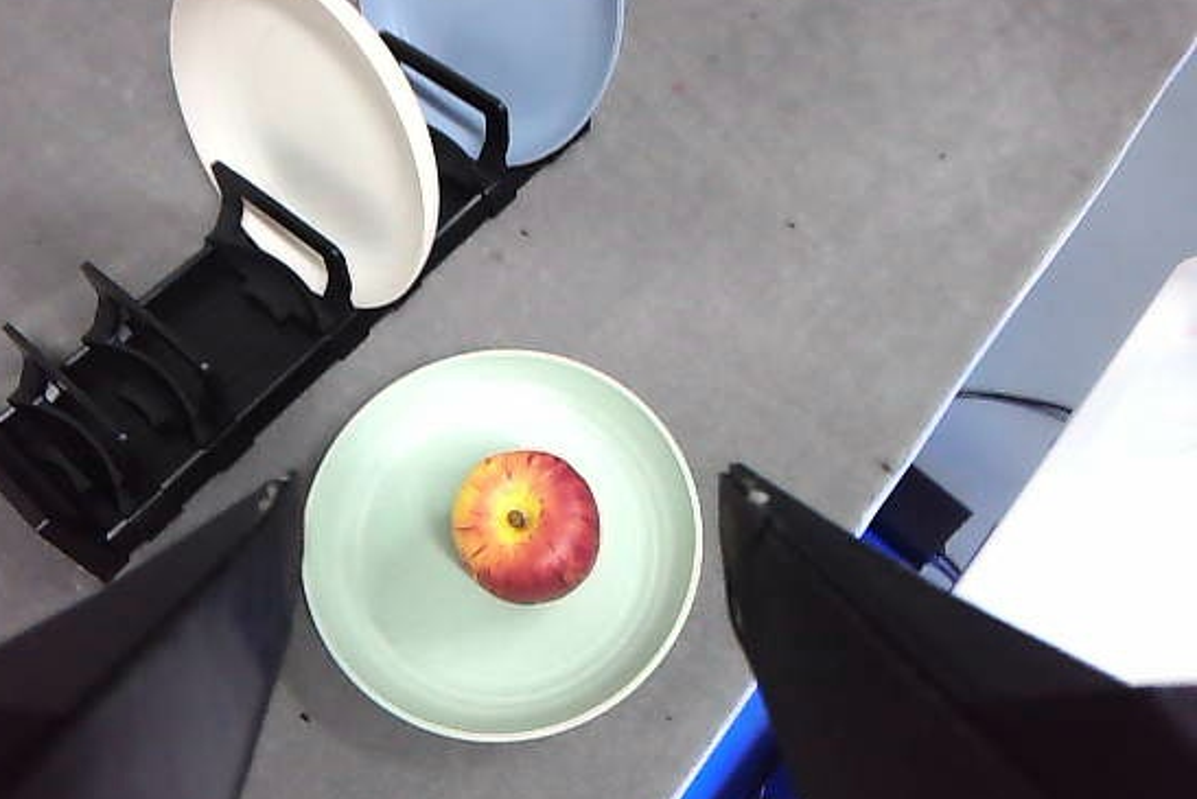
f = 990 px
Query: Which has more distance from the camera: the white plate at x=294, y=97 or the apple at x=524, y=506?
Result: The white plate.
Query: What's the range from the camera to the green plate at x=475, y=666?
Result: Approx. 48.5 cm.
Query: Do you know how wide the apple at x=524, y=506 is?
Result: Approx. 7.0 cm.
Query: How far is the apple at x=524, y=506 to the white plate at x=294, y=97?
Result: Approx. 25.9 cm.
